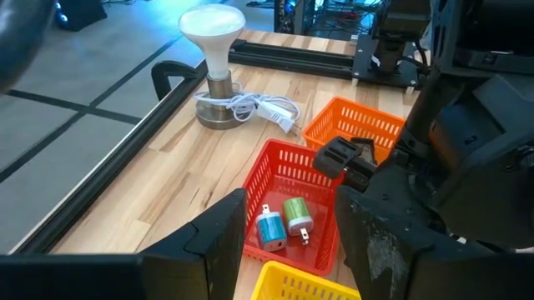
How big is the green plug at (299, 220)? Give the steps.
True size: about 5.4 cm
Opposite edges: (294, 197), (304, 244)
Size in pixels = sqrt((304 - 294)^2 + (244 - 197)^2) = 48 px
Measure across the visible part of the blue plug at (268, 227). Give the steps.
True size: about 3.1 cm
Opposite edges: (256, 229), (284, 226)
Size in pixels = sqrt((284 - 256)^2 + (229 - 226)^2) = 28 px
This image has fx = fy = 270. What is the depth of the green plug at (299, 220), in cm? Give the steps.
Depth = focal length * true size / size in pixels = 270 * 5.4 / 48 = 30.4 cm
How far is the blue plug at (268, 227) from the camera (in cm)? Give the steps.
Depth = focal length * true size / size in pixels = 270 * 3.1 / 28 = 29.9 cm
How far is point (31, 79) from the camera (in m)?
2.140
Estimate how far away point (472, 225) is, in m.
0.140
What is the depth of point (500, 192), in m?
0.126
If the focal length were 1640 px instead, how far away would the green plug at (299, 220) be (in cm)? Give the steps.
Depth = focal length * true size / size in pixels = 1640 * 5.4 / 48 = 184.5 cm
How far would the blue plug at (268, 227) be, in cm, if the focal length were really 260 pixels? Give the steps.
Depth = focal length * true size / size in pixels = 260 * 3.1 / 28 = 28.8 cm
